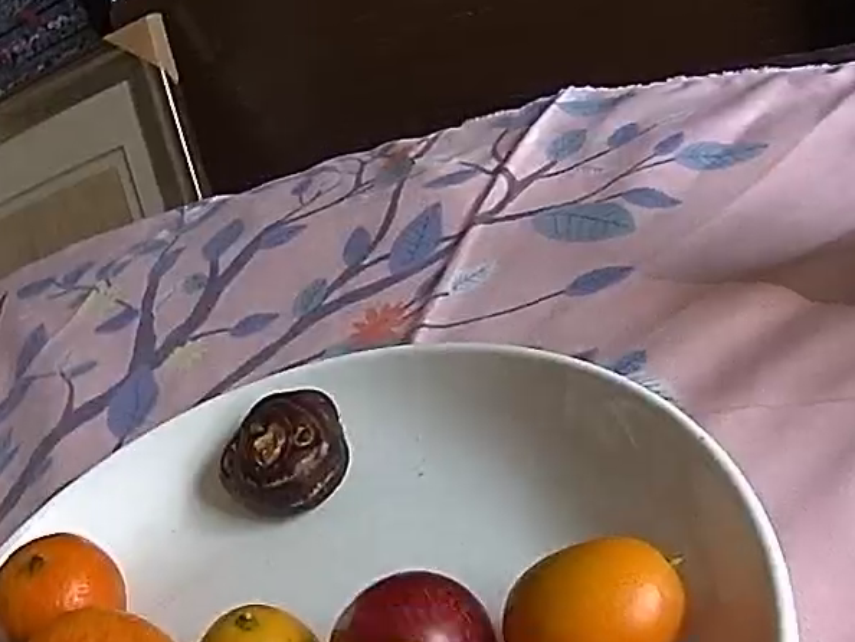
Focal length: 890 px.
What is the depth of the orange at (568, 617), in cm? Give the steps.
Actual size ≈ 3.9 cm
Endpoints: (504, 617), (682, 617)
Apparent size = 682 − 504 = 178 px
Distance = focal length × actual size / apparent size = 890 × 3.9 / 178 = 19.5 cm
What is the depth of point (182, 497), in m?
0.298
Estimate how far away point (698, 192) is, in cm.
37.3
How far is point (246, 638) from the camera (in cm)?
20.1
